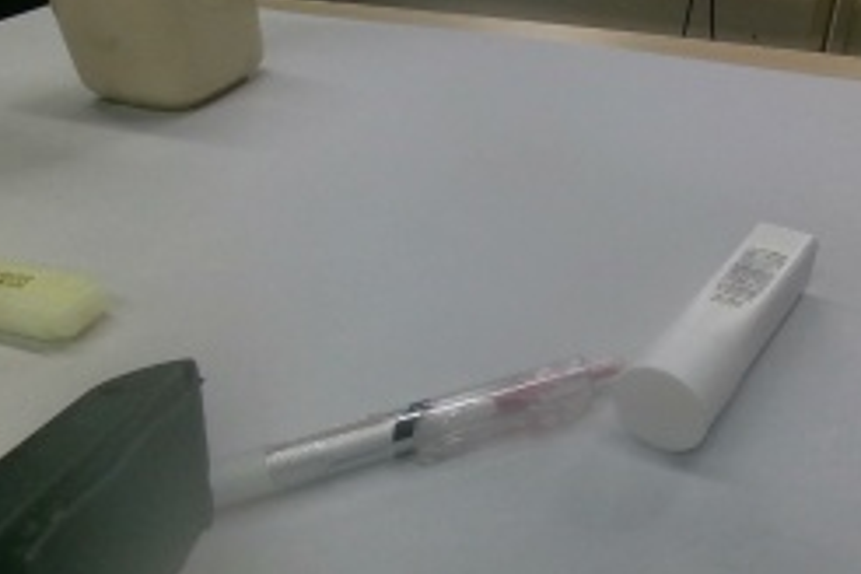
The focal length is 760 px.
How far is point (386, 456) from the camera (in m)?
0.192
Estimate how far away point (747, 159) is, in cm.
31.7
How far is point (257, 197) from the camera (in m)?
0.310
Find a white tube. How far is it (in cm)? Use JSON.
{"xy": [677, 386], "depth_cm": 17.9}
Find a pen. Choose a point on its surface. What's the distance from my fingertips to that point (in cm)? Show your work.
Where the fingertips would meet: at (541, 397), depth: about 11.2 cm
Pen: at (537, 400), depth: about 20.0 cm
Ahead = object depth - fingertip depth = 20.0 - 11.2 = 8.8 cm
Right of the fingertips: about 0.6 cm
Down from the fingertips: about 0.7 cm
Distance = sqrt(ahead^2 + right^2 + down^2) = sqrt(8.8^2 + 0.6^2 + 0.7^2) = 8.8 cm
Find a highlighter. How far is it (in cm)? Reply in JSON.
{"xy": [36, 302], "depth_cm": 23.6}
